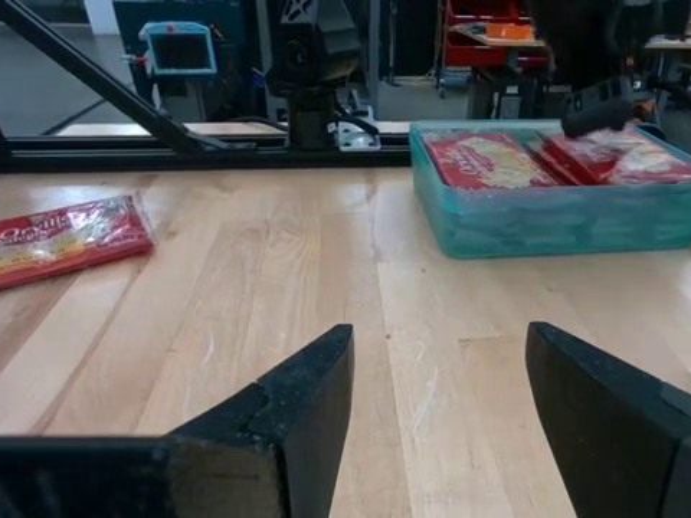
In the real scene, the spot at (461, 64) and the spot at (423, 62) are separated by 75.4 centimeters, point to point.
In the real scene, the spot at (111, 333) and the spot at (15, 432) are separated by 7.8 centimeters, point to point.
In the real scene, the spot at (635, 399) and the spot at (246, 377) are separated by 24.8 centimeters, point to point.
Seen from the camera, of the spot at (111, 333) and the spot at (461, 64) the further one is the spot at (461, 64).
